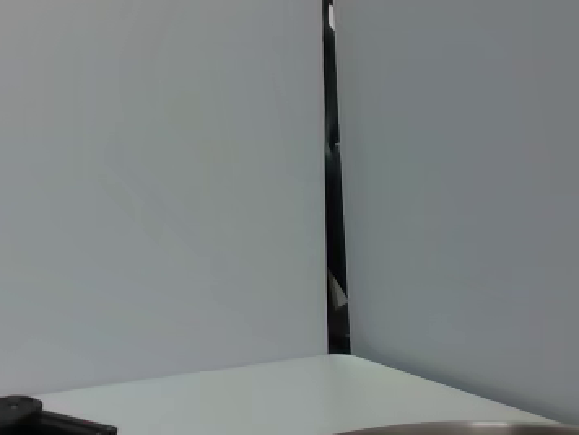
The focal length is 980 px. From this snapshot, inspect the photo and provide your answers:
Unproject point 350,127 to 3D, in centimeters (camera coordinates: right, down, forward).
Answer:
(6.0, -8.8, 97.9)

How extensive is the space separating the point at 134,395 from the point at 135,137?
23.1 cm

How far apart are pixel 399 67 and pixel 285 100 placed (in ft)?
0.394

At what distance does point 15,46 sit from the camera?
82.5cm

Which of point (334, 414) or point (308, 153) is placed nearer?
point (334, 414)

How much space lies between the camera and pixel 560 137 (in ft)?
2.398

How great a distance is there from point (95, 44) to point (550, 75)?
1.251 ft

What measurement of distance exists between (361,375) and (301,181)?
0.198m

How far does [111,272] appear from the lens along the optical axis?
0.887 m

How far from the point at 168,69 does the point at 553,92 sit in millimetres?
343

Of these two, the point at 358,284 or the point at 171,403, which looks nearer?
the point at 171,403

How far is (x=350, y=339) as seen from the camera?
102.7cm

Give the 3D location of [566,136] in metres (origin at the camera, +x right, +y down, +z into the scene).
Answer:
(0.196, -0.058, 0.726)

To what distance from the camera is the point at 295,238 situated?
0.978 m

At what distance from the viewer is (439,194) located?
0.865 metres

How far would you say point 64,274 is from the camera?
86.6 cm

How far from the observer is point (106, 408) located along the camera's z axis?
2.676 feet

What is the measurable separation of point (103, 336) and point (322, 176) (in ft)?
0.886

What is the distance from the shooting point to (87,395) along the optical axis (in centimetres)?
86.1

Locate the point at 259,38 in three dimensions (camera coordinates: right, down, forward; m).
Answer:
(-0.029, -0.169, 0.935)

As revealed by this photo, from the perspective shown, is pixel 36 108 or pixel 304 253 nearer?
pixel 36 108
